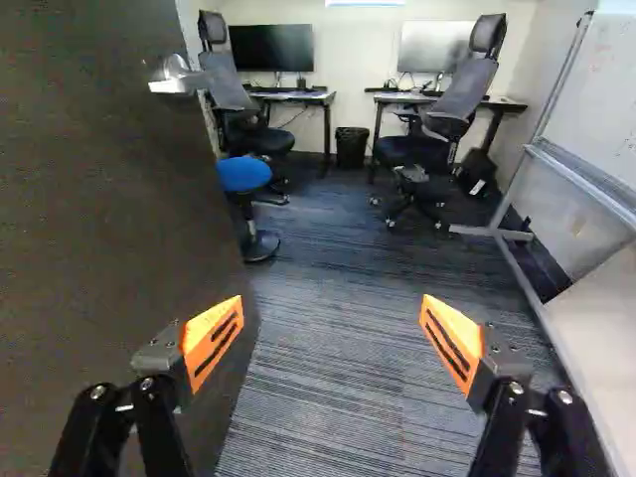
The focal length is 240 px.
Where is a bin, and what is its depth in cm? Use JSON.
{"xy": [350, 148], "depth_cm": 260.0}
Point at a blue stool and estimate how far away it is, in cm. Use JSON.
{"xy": [244, 175], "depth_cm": 116.5}
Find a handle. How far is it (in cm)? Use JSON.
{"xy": [174, 79], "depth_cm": 43.6}
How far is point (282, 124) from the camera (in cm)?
282.5
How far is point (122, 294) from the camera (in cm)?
41.9
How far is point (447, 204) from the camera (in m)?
2.096
